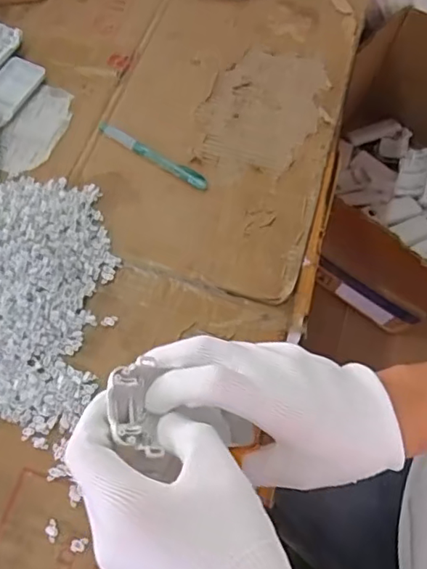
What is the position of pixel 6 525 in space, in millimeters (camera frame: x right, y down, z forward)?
(-148, 171, 388)

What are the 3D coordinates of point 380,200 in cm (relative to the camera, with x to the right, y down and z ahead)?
(25.7, -13.1, 85.3)

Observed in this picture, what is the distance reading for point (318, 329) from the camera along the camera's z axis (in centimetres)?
88.6

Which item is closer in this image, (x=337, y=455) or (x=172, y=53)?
(x=337, y=455)

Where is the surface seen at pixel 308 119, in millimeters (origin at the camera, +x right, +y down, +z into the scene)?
(96, -168, 549)

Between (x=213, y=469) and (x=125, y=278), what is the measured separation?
0.232 m

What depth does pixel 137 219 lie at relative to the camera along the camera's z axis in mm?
489

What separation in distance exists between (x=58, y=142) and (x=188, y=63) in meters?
0.171

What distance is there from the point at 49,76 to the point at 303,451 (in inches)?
18.23

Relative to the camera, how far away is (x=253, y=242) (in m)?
0.486

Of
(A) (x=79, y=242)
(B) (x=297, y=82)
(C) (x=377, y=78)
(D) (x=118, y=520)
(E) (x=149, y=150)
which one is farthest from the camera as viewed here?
(C) (x=377, y=78)

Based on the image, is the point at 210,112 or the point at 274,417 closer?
the point at 274,417

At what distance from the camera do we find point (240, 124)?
55.1cm

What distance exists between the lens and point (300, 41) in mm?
597

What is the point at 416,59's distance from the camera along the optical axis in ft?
2.577

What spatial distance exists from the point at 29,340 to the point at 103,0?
427 mm

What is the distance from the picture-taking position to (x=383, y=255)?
2.346ft

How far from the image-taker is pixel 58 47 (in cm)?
58.2

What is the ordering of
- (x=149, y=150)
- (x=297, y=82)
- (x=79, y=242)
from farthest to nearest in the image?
(x=297, y=82) → (x=149, y=150) → (x=79, y=242)

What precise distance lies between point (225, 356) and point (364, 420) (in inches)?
3.21

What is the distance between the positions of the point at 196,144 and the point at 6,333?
9.84 inches

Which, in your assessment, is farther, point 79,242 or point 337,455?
point 79,242

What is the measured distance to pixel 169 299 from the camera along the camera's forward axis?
463 mm
